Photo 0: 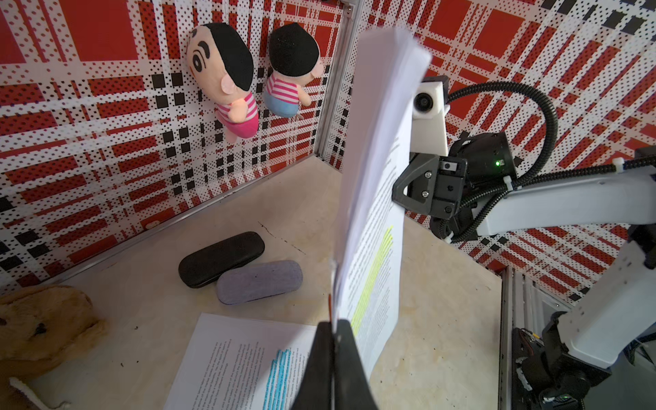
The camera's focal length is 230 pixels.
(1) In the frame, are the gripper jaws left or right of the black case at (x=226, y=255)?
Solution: right
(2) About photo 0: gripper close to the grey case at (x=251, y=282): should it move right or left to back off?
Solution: right
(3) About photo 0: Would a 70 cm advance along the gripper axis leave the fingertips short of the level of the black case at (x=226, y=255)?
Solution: no
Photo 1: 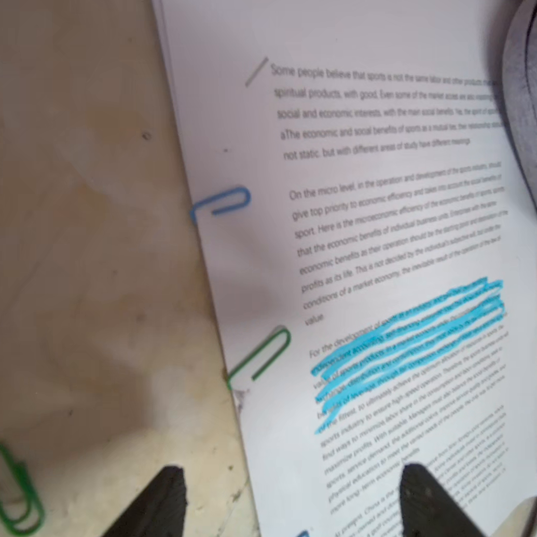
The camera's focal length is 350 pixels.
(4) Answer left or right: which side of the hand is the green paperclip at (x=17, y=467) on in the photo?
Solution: left
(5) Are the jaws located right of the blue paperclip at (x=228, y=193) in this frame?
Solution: yes
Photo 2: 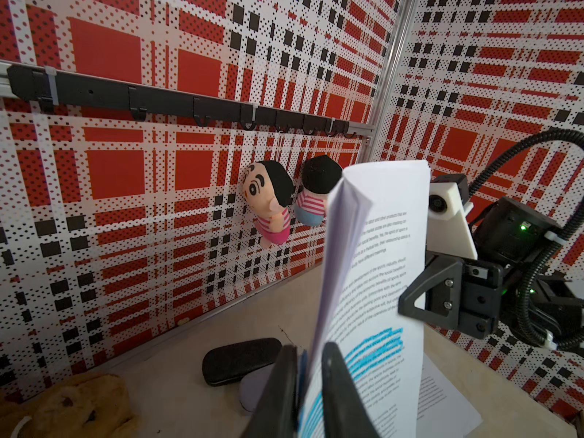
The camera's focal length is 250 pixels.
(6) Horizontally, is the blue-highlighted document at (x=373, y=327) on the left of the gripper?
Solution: no
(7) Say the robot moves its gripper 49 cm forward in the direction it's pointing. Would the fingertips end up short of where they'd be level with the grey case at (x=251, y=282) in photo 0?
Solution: no
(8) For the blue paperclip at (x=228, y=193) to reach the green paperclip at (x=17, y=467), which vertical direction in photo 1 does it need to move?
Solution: down
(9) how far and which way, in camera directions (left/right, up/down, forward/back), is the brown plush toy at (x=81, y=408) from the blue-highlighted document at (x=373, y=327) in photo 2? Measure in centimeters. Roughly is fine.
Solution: left: 35 cm, down: 15 cm and forward: 11 cm
